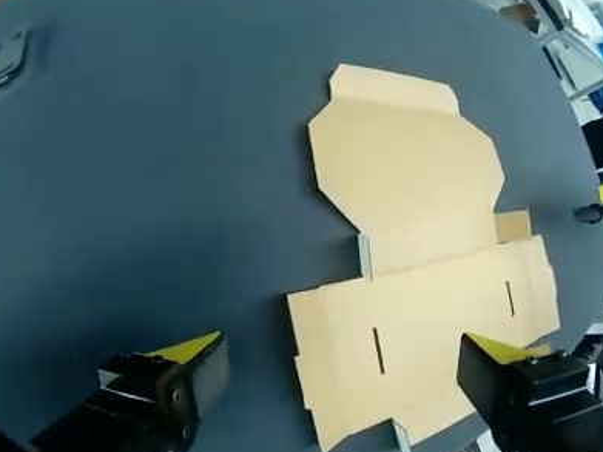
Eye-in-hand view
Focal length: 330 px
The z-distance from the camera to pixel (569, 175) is 45 centimetres.
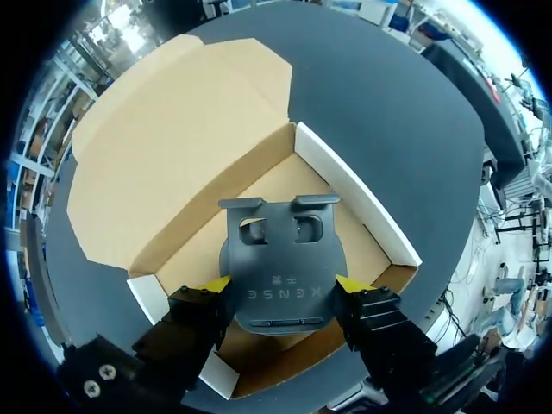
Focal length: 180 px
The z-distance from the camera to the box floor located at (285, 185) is 16 centimetres.
